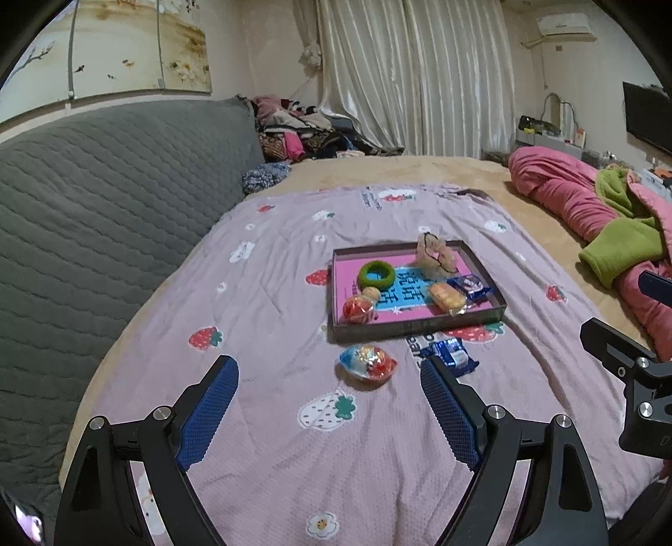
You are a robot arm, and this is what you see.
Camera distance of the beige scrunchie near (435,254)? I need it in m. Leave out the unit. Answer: 0.483
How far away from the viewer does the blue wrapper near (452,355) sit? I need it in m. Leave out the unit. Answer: 0.321
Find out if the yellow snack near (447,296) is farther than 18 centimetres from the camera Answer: Yes
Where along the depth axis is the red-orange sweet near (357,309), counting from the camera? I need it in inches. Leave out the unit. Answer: 15.1
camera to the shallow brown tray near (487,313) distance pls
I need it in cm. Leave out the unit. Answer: 37.6
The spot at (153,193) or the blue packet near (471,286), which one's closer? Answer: blue packet near (471,286)
